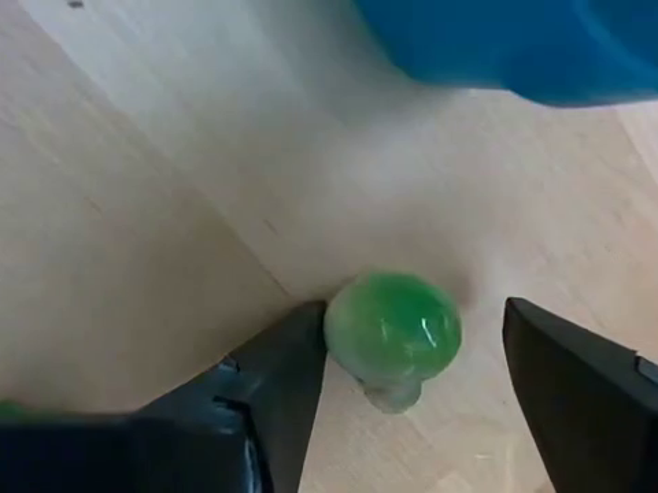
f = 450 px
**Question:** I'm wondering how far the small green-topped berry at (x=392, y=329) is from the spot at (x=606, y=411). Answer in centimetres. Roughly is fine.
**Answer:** About 4 cm.

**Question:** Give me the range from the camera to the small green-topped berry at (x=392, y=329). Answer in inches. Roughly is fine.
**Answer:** About 4 in.

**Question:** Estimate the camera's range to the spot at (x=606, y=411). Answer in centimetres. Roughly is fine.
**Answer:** About 6 cm.

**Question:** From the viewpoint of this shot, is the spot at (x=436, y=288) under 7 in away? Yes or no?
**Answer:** Yes.

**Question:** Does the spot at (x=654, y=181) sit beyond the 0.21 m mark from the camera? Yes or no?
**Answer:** No.

